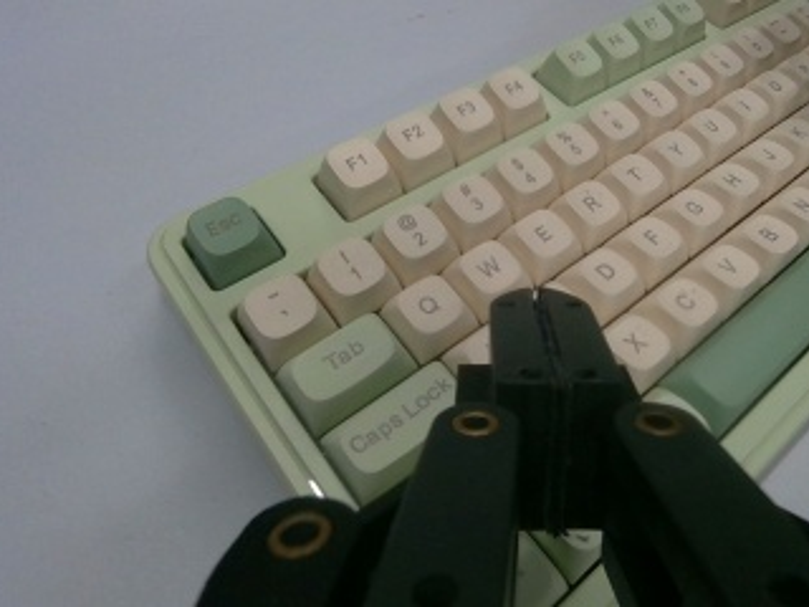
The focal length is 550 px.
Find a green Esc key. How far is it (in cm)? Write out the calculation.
Position in the image: (233, 246)
Opposite edges: (192, 258), (262, 222)
Apparent size = √((262 − 192)² + (258 − 222)²) = 79 px
Actual size ≈ 1.9 cm
Distance = focal length × actual size ÷ apparent size = 550 × 1.9 ÷ 79 = 13.2 cm
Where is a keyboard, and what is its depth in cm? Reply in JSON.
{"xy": [744, 190], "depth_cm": 16.2}
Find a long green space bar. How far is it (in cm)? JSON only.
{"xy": [721, 378], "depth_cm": 12.9}
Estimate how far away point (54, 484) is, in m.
0.135
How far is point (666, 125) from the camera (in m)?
0.177
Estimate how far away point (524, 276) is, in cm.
14.1
